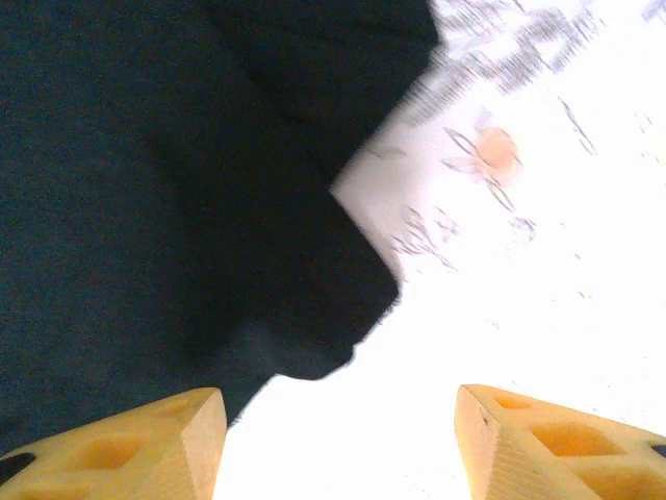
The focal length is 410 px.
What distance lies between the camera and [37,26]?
10.4 cm

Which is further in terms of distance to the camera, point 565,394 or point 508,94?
point 565,394

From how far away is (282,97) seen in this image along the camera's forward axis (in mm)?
114

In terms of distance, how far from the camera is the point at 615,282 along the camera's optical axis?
0.137 metres

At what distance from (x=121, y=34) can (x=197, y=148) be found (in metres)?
0.034

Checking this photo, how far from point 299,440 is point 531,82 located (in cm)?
13.8

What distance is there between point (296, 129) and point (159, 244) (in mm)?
52

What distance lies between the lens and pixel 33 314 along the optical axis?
4.69 inches

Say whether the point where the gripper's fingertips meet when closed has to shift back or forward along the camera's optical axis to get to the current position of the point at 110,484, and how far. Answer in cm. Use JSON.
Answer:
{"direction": "back", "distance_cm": 3.7}

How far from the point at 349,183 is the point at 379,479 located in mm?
108

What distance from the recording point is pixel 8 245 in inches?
4.52

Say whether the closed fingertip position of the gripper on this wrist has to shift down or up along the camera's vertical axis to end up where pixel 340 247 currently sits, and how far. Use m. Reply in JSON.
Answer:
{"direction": "up", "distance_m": 0.036}

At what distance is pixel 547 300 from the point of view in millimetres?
137

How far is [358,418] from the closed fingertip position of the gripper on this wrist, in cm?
5.4

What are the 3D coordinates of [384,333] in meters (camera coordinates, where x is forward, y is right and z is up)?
(0.135, 0.016, -0.028)

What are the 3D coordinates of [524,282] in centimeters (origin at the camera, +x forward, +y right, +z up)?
(13.5, 6.3, -1.1)

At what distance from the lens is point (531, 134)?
0.403 feet

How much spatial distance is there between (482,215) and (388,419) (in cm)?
7.7

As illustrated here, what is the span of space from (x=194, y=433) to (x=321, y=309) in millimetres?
58

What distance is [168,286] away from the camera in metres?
0.122

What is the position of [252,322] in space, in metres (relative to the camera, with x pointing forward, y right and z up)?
(0.124, -0.026, -0.022)

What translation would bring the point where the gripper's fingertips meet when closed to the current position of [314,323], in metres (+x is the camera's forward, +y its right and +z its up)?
(0.033, -0.008, 0.013)

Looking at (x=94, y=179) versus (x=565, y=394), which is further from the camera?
(x=565, y=394)

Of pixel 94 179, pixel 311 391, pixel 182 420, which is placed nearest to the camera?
pixel 182 420

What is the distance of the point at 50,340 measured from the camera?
0.121 meters

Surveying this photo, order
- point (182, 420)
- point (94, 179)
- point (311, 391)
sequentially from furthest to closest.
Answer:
point (311, 391) → point (94, 179) → point (182, 420)

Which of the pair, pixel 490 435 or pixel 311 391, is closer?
pixel 490 435
